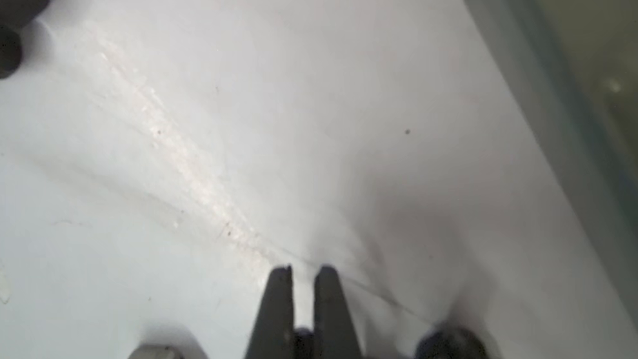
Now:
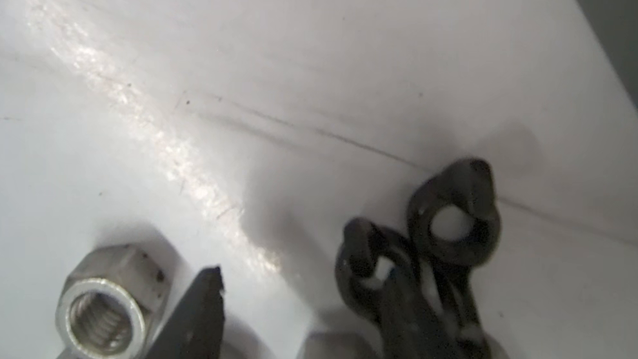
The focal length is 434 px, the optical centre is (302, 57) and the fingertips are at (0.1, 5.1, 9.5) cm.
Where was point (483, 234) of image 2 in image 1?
out of view
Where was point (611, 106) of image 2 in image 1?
[600, 297]
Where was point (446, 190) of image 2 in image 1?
[444, 350]
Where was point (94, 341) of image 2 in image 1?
out of view
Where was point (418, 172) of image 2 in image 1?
[425, 325]
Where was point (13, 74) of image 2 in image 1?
[89, 189]
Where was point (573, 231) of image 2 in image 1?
out of view
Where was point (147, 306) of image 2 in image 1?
out of view
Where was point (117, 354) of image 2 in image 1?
out of view
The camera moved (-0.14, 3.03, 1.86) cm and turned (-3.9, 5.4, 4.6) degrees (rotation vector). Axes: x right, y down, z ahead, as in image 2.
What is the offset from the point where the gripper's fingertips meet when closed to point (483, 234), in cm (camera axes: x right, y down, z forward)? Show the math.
Same point in image 1: out of view, so can't triangulate
Depth: about 9.8 cm
Right of the camera: about 4.1 cm
Down from the camera: about 3.7 cm
From the fingertips = (right, down, depth) - fingertips = (4.1, 3.7, 9.8) - (0.1, 5.1, 9.5) = (4.0, -1.4, 0.3) cm
Would the fingertips close on that exact spot? maybe
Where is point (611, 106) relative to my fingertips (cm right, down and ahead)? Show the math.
Same point in image 1: (600, 297)
Lens distortion: small, but non-square pixels can throw off triangulation
Depth: about 9.6 cm
Right of the camera = (x - centre x) * depth / focal length = (611 - 302) * 9.6 / 434 = 6.8 cm
Down from the camera = (y - centre y) * depth / focal length = (106 - 57) * 9.6 / 434 = 1.1 cm
From the fingertips = (right, down, depth) - fingertips = (6.8, 1.1, 9.6) - (0.1, 5.1, 9.5) = (6.7, -4.0, 0.1) cm
Would the fingertips close on that exact spot? no
